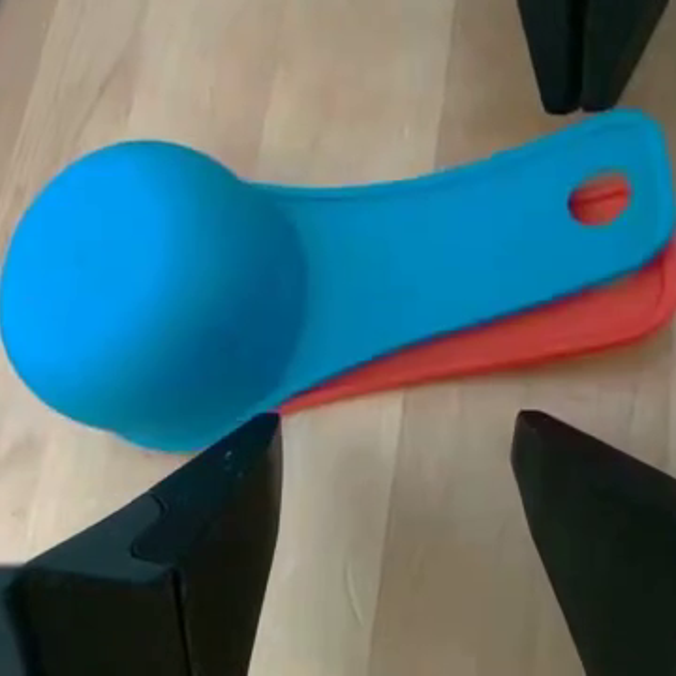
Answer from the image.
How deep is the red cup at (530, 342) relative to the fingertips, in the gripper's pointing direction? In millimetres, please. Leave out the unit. 12
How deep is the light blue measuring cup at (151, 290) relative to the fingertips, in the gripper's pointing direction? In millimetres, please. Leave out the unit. 14
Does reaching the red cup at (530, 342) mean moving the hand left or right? right
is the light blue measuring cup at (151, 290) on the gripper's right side no
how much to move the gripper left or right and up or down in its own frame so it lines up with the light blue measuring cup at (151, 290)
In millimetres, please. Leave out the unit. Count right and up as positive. (-47, 26)
